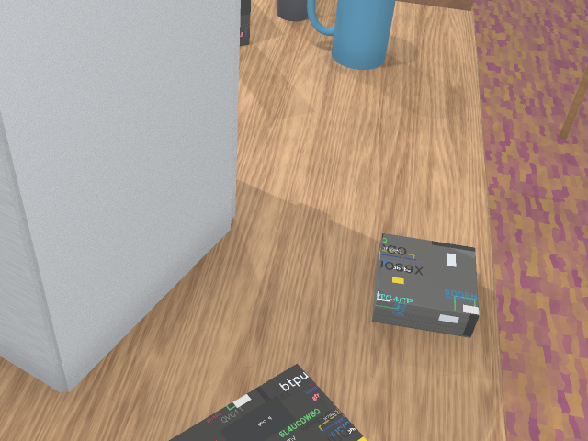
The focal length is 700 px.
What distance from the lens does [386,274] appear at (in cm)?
56.8

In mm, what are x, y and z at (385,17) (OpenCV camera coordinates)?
(107, -237, 822)

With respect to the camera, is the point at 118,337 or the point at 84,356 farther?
the point at 118,337

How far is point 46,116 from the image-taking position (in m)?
0.368

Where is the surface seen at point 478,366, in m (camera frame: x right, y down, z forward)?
(0.142, 0.112, 0.542)

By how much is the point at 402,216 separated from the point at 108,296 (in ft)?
0.966

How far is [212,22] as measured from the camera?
1.555 ft

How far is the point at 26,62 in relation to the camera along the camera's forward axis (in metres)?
0.341

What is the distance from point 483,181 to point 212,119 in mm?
317

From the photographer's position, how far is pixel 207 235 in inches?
23.49

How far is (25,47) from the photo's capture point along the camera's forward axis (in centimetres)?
33.7

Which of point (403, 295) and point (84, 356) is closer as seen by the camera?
point (84, 356)

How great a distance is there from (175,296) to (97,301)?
9.5 centimetres

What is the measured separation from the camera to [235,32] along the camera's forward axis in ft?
1.691

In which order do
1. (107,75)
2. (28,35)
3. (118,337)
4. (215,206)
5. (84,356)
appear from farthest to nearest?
(215,206)
(118,337)
(84,356)
(107,75)
(28,35)

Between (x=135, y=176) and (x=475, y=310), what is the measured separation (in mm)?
277

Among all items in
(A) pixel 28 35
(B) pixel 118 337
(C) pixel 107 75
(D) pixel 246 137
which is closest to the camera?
(A) pixel 28 35

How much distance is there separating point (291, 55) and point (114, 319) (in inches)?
18.57

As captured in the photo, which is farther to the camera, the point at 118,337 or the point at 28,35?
the point at 118,337

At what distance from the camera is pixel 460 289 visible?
56.1 centimetres

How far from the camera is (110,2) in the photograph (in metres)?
0.378

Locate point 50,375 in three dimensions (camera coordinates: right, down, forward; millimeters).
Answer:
(-169, 107, 489)

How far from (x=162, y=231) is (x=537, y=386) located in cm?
126.5
